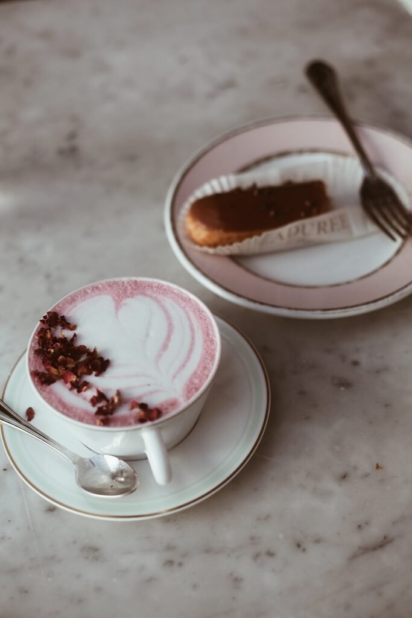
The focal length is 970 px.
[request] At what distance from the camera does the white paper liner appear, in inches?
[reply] 27.0 in
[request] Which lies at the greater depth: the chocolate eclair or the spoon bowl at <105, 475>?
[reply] the chocolate eclair
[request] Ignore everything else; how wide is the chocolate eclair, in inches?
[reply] 1.3 in
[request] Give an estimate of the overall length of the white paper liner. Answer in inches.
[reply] 5.2 in
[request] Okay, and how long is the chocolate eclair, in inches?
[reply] 4.0 in
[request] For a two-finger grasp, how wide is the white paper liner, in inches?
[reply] 2.3 in
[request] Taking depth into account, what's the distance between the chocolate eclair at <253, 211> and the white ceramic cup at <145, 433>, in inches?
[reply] 8.9 in
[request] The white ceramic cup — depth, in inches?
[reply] 20.5 in
